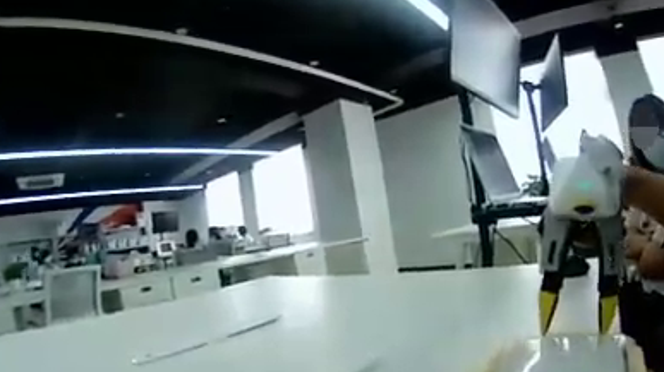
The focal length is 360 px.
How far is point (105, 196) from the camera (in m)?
5.92
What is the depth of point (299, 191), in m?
6.31
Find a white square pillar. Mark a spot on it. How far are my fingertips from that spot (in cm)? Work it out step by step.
Where the fingertips would meet: pixel (335, 365), depth ≈ 12.4 cm
White square pillar: pixel (340, 132), depth ≈ 484.8 cm
Forward = object depth - fingertip depth = 484.8 - 12.4 = 472.4 cm
Right of the fingertips ≈ -2.7 cm
Down from the fingertips ≈ -132.6 cm
Straight-line distance = sqrt(forward^2 + right^2 + down^2) = sqrt(472.4^2 + (-2.7)^2 + (-132.6)^2) = 490.7 cm
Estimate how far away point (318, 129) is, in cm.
507.1
